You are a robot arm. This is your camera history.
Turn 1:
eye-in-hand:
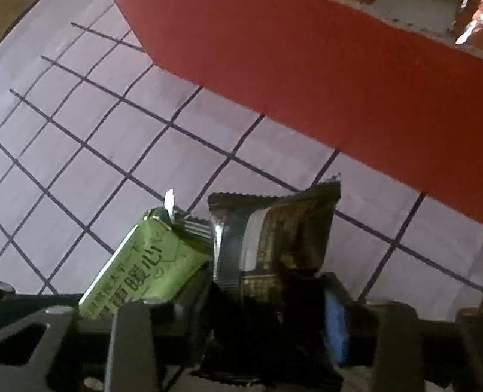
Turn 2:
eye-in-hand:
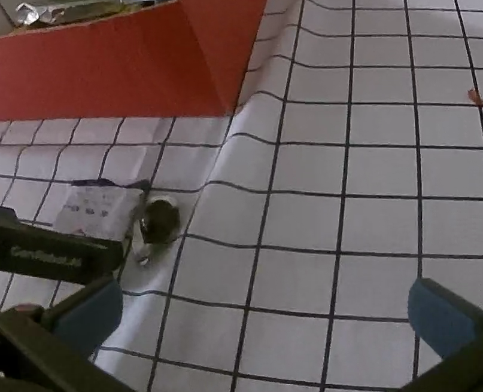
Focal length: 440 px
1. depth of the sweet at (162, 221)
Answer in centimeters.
About 28.8 centimeters
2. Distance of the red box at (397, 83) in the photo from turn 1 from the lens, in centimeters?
About 12.8 centimeters
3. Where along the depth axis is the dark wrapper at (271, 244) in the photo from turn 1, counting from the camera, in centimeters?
About 13.4 centimeters
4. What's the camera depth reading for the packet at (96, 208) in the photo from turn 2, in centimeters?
About 29.5 centimeters
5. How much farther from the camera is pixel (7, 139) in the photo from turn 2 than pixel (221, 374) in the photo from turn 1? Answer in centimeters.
25.8 centimeters
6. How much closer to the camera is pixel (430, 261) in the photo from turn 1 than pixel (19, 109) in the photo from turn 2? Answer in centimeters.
20.3 centimeters
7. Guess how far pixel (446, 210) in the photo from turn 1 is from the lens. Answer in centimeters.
About 18.4 centimeters
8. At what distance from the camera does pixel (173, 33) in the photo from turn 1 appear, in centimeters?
About 21.2 centimeters
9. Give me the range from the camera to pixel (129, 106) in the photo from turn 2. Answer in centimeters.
About 34.0 centimeters
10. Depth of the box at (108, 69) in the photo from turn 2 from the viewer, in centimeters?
About 30.1 centimeters
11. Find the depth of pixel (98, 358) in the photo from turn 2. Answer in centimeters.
About 25.2 centimeters
